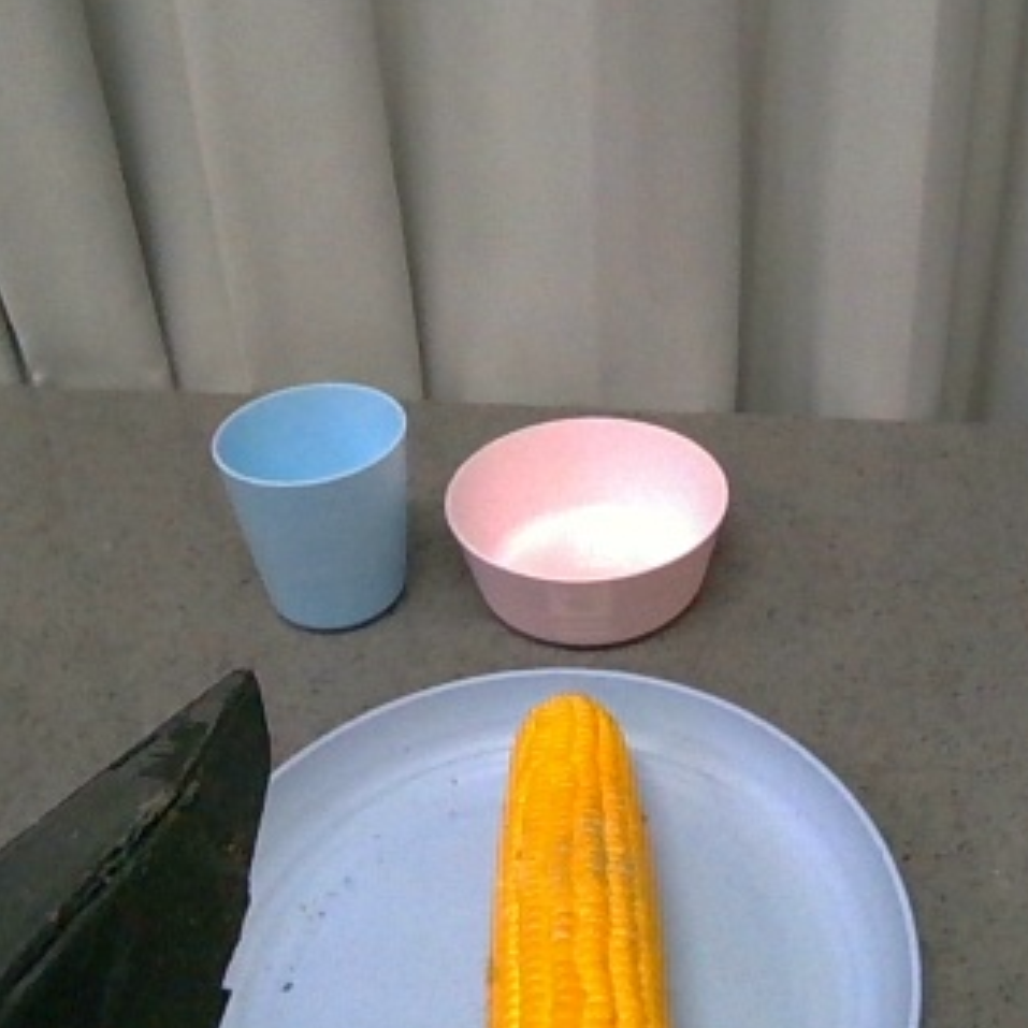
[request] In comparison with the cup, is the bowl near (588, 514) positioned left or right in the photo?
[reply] Right
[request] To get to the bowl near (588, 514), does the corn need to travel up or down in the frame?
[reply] Up
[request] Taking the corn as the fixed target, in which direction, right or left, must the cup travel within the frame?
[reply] Right
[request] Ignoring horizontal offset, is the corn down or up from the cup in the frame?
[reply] Down
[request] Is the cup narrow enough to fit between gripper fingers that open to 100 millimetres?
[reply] Yes
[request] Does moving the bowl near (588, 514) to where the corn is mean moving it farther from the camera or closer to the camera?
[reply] Closer
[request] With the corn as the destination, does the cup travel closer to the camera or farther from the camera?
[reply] Closer
